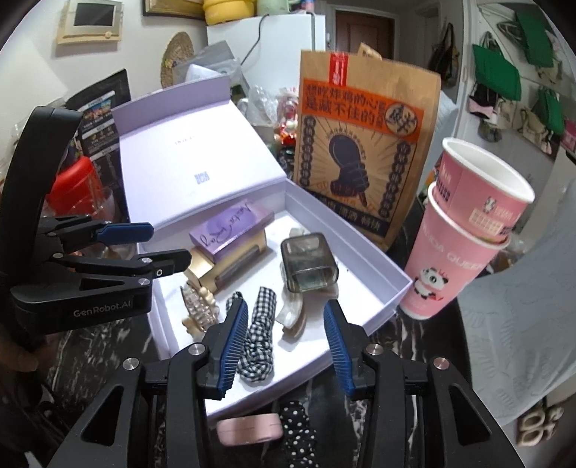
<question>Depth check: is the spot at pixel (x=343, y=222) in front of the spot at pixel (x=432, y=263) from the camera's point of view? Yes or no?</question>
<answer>No</answer>
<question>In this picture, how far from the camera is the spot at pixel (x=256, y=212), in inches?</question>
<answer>10.4 in</answer>
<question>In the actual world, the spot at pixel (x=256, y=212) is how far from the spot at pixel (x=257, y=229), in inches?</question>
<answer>0.8 in</answer>
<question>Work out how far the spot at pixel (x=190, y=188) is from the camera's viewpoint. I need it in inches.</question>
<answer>11.0 in</answer>
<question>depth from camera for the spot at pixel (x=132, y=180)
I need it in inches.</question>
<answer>10.5 in</answer>
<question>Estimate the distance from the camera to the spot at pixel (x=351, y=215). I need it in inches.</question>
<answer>11.3 in</answer>
